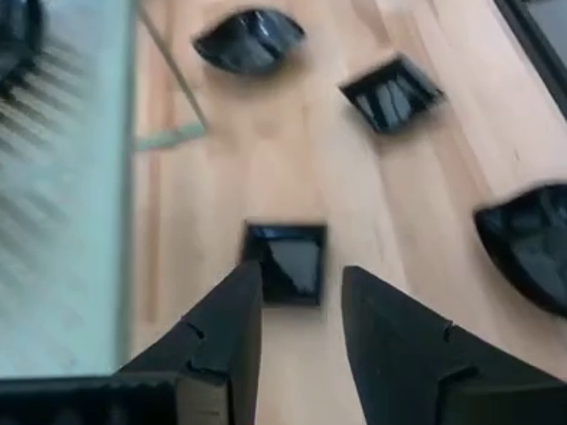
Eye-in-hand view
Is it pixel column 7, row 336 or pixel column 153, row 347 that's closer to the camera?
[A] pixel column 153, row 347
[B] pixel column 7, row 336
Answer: A
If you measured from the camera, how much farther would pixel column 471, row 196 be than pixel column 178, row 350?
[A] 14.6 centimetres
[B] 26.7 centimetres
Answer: B
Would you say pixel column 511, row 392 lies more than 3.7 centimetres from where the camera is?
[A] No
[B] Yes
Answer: B
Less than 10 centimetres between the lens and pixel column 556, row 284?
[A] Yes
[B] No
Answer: B
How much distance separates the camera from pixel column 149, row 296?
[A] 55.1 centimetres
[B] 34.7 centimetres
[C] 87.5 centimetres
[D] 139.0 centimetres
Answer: B
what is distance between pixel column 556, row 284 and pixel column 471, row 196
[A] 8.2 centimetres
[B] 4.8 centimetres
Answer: A
